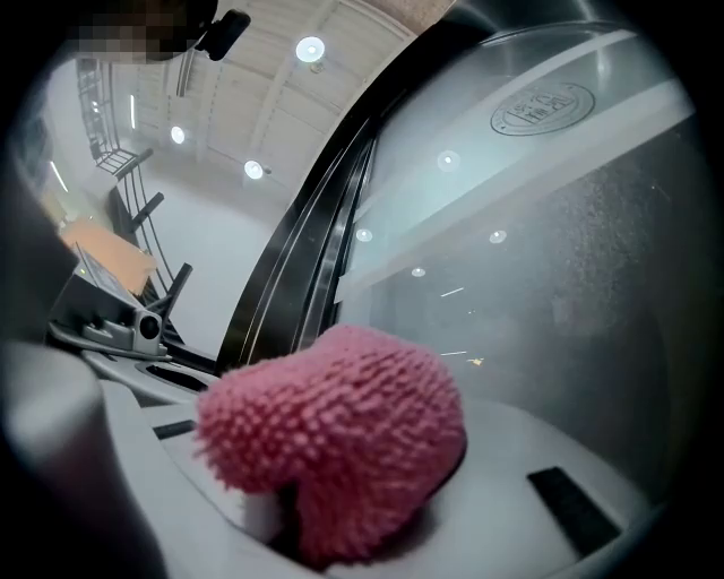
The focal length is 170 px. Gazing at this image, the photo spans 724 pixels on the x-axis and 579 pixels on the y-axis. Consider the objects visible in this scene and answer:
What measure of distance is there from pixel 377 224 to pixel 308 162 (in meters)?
4.976

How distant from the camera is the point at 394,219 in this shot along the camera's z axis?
223 mm

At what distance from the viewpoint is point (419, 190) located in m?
0.198

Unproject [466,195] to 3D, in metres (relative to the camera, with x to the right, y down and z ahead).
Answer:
(0.095, -0.086, 0.130)

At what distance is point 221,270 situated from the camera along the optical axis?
11.335ft

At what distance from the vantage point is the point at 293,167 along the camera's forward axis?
3.906 meters

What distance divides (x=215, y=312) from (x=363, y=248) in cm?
443.1

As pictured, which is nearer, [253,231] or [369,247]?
[369,247]

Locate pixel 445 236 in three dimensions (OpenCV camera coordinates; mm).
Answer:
(74, -46, 138)

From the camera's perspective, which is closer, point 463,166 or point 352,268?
point 463,166

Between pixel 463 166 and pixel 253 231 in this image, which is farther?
pixel 253 231

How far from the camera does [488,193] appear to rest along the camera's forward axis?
0.362ft

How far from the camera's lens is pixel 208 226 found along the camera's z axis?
3411 millimetres

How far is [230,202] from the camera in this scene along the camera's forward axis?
153.46 inches

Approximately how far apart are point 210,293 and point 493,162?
4.747m

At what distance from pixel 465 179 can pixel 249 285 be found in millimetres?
1275

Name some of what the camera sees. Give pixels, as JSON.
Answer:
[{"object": "glass", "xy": [544, 261]}, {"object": "cloth", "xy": [338, 442]}]

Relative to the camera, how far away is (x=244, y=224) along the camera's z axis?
4.103 m
